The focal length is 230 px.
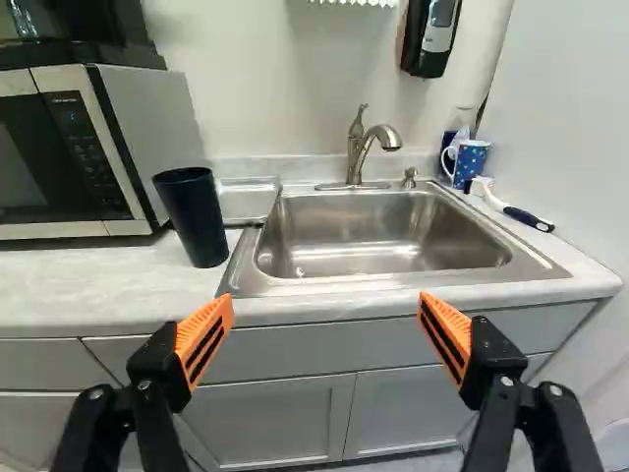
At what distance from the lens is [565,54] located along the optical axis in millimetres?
471

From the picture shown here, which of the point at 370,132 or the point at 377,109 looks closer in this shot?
the point at 370,132

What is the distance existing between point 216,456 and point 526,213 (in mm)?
1018

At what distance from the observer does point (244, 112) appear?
746mm

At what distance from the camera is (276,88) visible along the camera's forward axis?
0.717 m

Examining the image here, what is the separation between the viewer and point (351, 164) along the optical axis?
74.1cm

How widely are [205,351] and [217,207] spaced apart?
0.321 metres

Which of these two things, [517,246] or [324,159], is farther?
[324,159]

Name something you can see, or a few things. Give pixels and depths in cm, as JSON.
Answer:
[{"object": "dark navy cup", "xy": [193, 217], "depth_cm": 38.3}, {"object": "shallow metallic tray", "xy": [248, 201], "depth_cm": 68.7}, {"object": "brush", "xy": [516, 211], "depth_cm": 58.6}, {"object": "sink", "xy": [382, 236], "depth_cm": 82.7}, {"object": "spotted mug", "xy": [470, 162], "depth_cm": 72.0}]

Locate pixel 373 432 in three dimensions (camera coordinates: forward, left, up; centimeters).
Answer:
(63.7, -13.6, -50.8)

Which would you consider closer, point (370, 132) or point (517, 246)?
point (517, 246)

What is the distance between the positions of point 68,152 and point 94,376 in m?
0.387

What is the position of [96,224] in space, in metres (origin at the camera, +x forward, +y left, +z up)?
(0.460, 0.453, 0.043)

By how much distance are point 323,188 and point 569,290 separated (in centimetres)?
63.7

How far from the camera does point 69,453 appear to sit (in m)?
0.077

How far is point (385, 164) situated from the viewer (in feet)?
2.781

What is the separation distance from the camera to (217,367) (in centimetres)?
41.1

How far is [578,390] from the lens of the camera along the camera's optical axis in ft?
1.562
